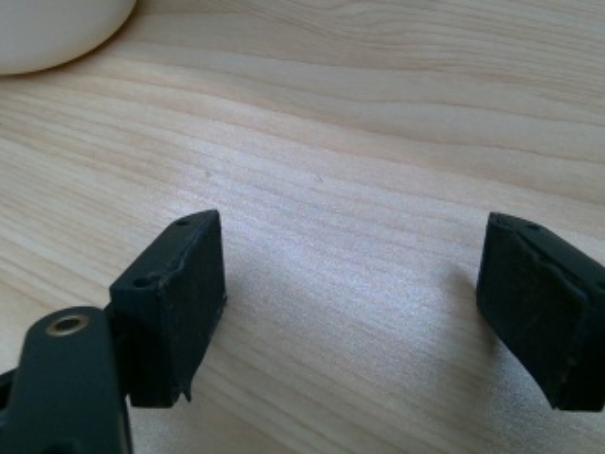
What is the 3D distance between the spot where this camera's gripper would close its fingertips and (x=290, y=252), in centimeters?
1.7

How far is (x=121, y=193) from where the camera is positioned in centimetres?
12.4

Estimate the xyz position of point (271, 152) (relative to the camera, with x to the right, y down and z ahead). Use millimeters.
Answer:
(-10, -24, 131)

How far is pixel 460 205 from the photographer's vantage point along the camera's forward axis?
120mm

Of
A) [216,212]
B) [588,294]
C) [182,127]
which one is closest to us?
[588,294]

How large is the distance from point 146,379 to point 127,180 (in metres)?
0.076

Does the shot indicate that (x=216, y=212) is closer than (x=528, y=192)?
Yes

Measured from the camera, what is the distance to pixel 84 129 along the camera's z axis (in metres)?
0.136

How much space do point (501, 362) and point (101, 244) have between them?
4.36 inches

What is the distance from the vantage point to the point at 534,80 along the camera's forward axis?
14.5 cm

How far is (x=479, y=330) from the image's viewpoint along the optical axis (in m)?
0.103

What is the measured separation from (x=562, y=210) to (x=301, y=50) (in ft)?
0.343

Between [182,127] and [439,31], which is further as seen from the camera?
[439,31]

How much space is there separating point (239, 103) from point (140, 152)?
0.036m

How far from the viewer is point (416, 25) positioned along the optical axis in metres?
0.159

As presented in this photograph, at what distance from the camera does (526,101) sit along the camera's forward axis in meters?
0.140

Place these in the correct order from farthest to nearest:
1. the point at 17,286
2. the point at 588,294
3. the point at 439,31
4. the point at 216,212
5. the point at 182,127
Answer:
the point at 439,31, the point at 182,127, the point at 17,286, the point at 216,212, the point at 588,294

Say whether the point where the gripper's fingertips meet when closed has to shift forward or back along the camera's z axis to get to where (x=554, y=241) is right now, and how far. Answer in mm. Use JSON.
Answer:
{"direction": "back", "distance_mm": 34}

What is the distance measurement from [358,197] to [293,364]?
5.1 cm

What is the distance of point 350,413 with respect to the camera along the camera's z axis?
9.5 cm

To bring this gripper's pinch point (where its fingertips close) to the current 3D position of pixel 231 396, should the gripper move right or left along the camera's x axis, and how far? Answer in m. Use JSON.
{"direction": "left", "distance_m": 0.030}

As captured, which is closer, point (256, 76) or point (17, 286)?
point (17, 286)

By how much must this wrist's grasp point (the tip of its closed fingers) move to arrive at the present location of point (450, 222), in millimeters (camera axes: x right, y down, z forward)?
(30, -10, 6)

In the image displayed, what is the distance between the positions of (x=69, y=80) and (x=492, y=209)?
0.490 ft

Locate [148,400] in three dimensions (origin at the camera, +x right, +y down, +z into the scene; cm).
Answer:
(-2.6, 2.9, 7.0)

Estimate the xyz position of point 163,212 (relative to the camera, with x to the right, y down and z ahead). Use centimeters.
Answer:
(-4.0, -0.4, 12.1)

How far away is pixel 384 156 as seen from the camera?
12.9cm
